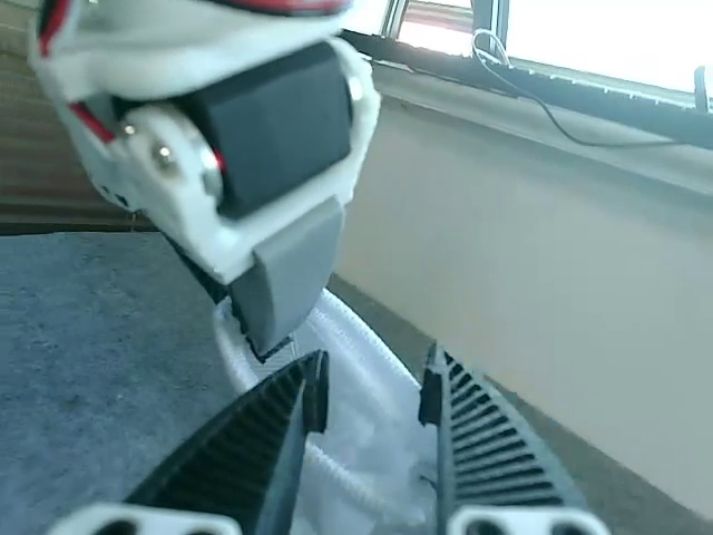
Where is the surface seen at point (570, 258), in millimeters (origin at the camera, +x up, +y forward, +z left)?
(9, 437, -175)

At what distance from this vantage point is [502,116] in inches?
16.78

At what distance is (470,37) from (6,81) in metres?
0.728

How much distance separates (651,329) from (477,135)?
22.6 cm

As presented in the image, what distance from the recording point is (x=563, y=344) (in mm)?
456

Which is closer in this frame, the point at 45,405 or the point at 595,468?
the point at 45,405

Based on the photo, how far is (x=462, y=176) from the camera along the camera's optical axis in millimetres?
498

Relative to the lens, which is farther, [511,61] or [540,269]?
[511,61]

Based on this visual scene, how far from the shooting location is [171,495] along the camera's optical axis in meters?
0.077

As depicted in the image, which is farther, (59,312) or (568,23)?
(568,23)

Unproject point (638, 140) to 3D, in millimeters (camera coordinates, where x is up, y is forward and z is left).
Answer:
(89, 354, -189)

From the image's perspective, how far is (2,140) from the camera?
23.07 inches

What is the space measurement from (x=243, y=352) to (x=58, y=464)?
8.47 inches

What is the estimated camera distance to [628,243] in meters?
0.402

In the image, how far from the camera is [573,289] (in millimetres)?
440

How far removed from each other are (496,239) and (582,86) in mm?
157

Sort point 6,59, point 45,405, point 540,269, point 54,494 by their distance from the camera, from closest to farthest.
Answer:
point 54,494 → point 45,405 → point 540,269 → point 6,59

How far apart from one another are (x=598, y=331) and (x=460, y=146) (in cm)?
21.3

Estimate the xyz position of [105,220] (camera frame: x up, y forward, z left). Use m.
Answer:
(0.062, 0.657, 0.344)

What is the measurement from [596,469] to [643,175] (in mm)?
248

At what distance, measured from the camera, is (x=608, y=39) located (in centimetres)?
69.4

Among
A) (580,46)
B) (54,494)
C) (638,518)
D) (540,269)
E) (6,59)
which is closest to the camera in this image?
(54,494)

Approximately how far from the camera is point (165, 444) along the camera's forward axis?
12.82 inches
